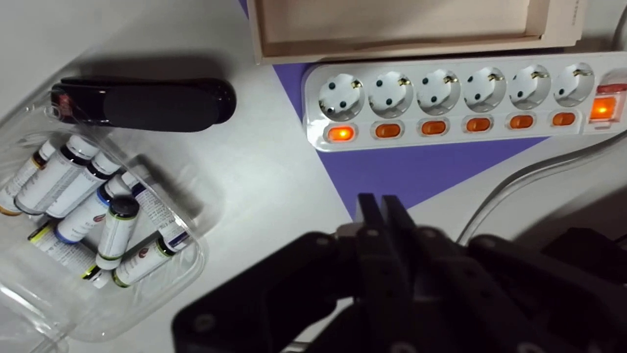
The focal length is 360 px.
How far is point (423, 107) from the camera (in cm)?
32.3
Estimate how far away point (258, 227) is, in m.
0.37
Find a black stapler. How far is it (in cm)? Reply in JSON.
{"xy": [147, 104], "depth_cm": 26.5}
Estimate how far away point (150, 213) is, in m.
0.32
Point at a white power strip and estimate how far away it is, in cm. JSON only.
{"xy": [462, 112], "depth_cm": 31.4}
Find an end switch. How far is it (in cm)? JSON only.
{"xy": [340, 133], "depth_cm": 30.9}
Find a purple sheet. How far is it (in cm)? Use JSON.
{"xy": [412, 171], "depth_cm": 37.2}
